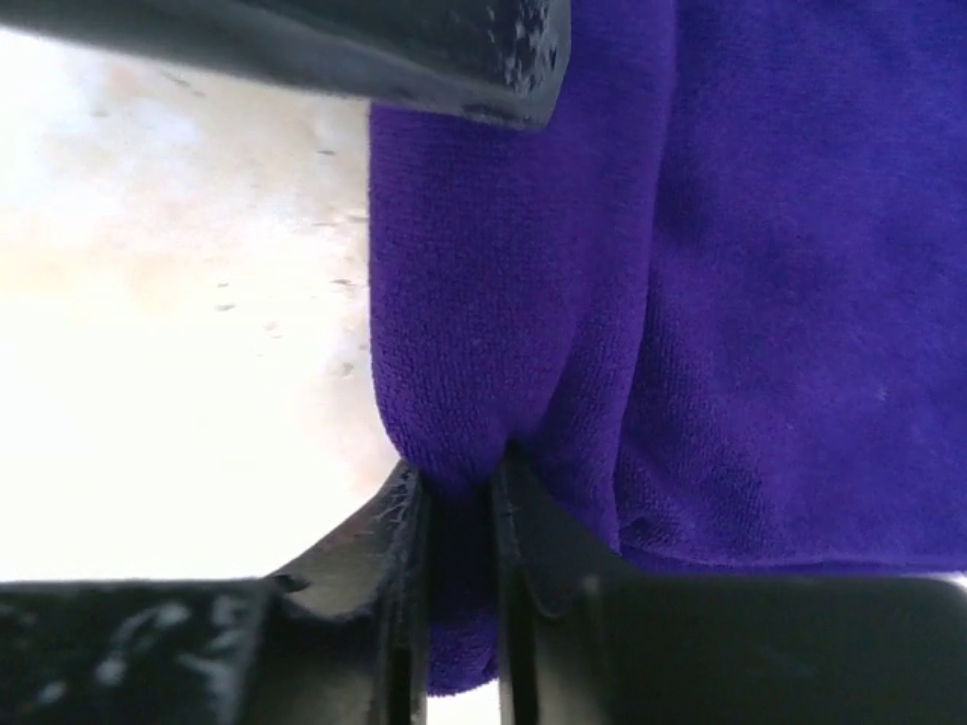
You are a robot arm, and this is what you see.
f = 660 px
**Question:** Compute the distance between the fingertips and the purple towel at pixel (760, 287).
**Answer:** 0.077 m

